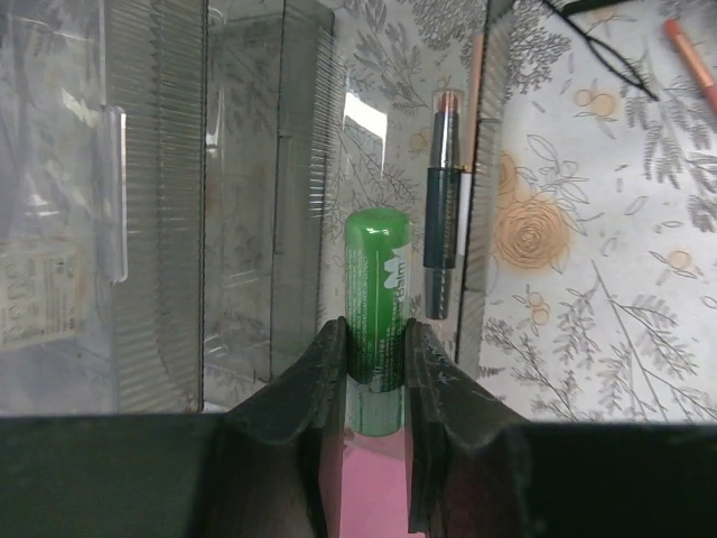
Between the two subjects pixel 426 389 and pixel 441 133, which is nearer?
pixel 426 389

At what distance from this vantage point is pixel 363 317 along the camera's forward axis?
0.437ft

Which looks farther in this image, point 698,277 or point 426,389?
point 698,277

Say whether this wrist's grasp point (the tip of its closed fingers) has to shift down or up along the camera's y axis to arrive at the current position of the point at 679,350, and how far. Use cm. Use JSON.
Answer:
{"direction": "down", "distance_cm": 2.2}

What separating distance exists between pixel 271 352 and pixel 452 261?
137mm

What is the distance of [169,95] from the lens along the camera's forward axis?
0.22 meters

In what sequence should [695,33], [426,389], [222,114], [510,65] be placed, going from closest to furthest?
[426,389] < [695,33] < [510,65] < [222,114]

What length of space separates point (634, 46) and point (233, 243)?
286 millimetres

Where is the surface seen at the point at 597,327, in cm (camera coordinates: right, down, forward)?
(13.3, 3.3, 25.8)

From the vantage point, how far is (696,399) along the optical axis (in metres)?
0.24

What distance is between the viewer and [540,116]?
261mm

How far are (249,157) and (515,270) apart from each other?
0.675 ft

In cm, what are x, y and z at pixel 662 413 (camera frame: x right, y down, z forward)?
(16.4, 7.8, 24.6)

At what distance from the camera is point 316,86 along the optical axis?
307mm

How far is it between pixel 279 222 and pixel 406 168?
8.6cm

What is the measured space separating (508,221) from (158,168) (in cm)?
18.5

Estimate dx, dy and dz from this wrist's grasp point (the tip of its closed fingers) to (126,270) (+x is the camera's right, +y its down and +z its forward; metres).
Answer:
(-0.104, -0.020, 0.058)

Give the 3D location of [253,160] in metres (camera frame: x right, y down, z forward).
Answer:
(-0.075, -0.078, 0.355)

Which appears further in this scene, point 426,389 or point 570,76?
point 570,76

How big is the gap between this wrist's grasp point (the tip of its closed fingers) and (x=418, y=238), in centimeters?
16.5

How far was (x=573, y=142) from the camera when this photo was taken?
25.4cm

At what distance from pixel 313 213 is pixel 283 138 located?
55 millimetres

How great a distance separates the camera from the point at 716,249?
225mm

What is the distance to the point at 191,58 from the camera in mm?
223

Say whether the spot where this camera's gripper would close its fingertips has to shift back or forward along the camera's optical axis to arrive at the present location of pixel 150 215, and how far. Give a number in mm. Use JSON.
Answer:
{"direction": "forward", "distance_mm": 65}

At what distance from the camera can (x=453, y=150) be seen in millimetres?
226

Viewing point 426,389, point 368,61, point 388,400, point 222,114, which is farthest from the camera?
point 222,114
